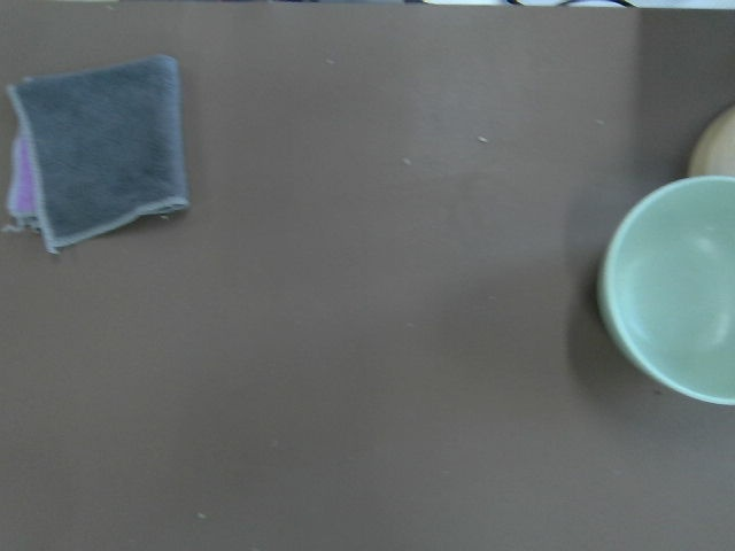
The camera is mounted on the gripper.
<question>Is the spot at (295, 180) out past 0.9 meters from the camera?</question>
<answer>No.</answer>
<question>Between the spot at (185, 309) and the spot at (706, 474), what's the distance? I need it in meters. Number only.</question>
<answer>0.362</answer>
<question>Give me the range from the camera to the spot at (706, 474). I need it in meters. Number only.</question>
<answer>0.338</answer>
<question>Using depth, how far is the spot at (295, 180) from the spot at (690, 240)? I need it in meters. Number only.</question>
<answer>0.275</answer>
<question>If I'm looking through this camera, how far away is the spot at (690, 240)? I need it in meters. Number only.</question>
<answer>0.355</answer>
